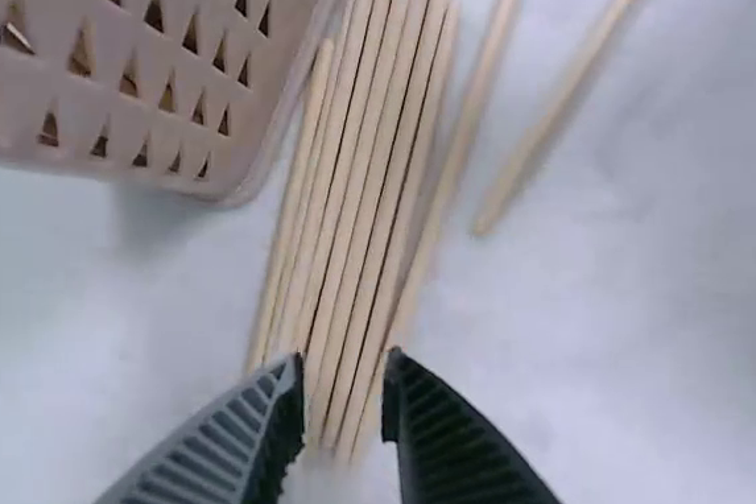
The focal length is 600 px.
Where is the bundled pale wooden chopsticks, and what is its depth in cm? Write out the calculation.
Pixel: (359, 215)
Opposite edges: (289, 179), (419, 210)
Span in pixels = √((419 - 289)² + (210 - 179)²) = 134 px
Actual span ≈ 4.4 cm
Depth = focal length · actual span / span in pixels = 600 · 4.4 / 134 = 19.7 cm
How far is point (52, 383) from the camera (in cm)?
22.8
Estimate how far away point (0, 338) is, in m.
0.23
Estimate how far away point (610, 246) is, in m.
0.18
